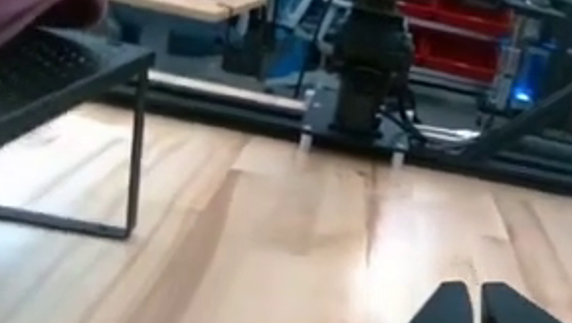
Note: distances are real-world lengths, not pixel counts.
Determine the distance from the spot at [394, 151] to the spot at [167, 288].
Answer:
Just about 38.1 centimeters.
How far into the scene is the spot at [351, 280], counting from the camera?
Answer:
The depth is 48.3 centimeters.
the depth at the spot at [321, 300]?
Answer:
Around 45.1 centimeters.
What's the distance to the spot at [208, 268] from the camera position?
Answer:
About 47.5 centimeters from the camera.
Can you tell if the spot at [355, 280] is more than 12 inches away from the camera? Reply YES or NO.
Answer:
YES
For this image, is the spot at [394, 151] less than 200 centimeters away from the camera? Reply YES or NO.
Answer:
YES
